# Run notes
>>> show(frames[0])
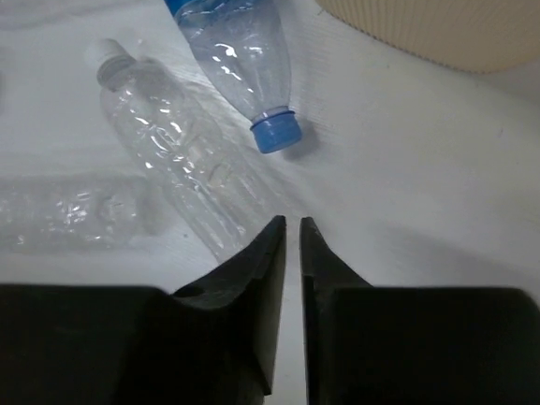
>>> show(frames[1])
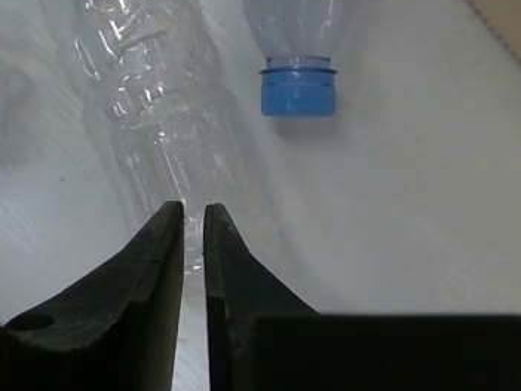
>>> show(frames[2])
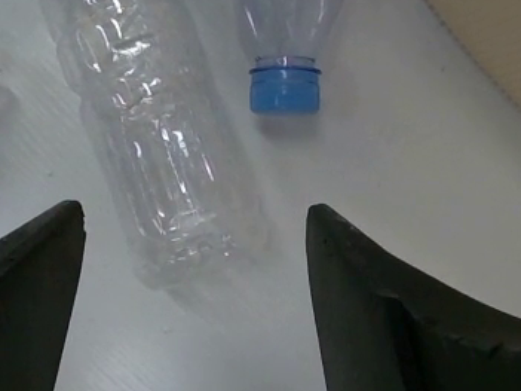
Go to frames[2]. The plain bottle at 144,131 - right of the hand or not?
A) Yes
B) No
B

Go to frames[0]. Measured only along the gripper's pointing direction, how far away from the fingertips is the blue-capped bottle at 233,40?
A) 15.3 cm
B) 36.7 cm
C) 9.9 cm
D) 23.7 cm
A

